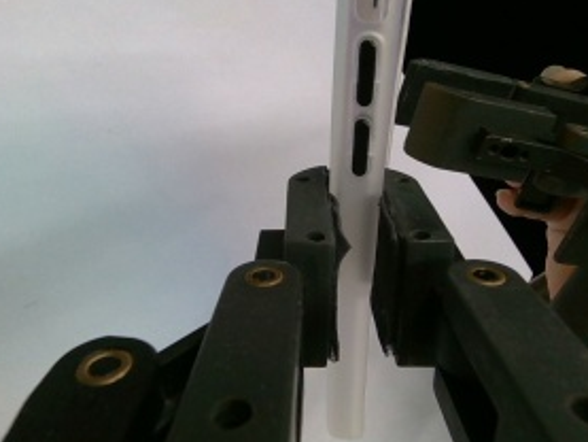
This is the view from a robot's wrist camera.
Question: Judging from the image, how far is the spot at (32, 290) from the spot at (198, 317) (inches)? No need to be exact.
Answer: roughly 3 in

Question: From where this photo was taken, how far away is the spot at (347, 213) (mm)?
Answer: Roughly 104 mm from the viewpoint.

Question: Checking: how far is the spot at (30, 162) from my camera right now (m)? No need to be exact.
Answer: About 0.19 m.

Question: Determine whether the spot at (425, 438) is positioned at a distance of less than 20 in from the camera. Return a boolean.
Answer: true

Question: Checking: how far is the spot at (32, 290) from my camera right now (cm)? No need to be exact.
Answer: Its depth is about 17 cm.

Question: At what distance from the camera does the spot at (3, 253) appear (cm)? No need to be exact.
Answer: It's about 17 cm away.

